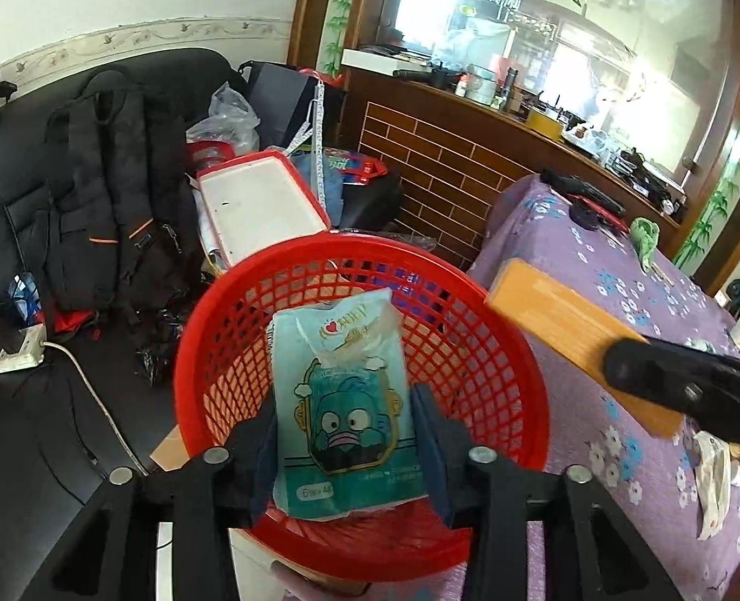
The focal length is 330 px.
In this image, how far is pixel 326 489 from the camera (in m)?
0.091

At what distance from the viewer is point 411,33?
3.022 feet

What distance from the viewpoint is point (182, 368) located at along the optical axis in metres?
0.130

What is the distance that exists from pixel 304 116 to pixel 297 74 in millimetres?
136

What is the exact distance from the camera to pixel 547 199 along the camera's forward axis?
535mm

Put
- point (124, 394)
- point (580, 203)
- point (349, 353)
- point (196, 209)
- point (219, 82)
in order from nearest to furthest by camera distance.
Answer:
point (349, 353), point (124, 394), point (580, 203), point (196, 209), point (219, 82)

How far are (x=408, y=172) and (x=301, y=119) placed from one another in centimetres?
38.7

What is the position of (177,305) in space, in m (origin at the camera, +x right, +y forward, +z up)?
(-0.382, 0.581, -0.009)

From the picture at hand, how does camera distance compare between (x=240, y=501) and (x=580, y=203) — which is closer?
(x=240, y=501)

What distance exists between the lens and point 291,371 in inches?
4.22

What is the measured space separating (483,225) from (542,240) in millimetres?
599

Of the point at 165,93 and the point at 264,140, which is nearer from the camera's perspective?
the point at 165,93

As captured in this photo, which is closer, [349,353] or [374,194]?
[349,353]

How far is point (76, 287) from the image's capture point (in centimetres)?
45.7

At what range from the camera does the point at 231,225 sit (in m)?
0.618

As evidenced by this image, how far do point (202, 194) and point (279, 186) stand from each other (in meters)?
0.176

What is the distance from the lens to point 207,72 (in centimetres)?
73.9

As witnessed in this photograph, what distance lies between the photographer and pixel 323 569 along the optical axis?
3.65 inches

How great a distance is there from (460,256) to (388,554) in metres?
1.046

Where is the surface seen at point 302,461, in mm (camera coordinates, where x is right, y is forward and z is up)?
(-21, 93, -50)

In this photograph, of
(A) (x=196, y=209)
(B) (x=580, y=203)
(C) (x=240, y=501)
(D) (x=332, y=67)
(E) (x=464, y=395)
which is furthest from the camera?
(D) (x=332, y=67)

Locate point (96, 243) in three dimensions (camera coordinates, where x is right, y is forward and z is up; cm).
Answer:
(-50.2, 45.4, 10.9)

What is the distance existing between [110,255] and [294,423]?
605 millimetres
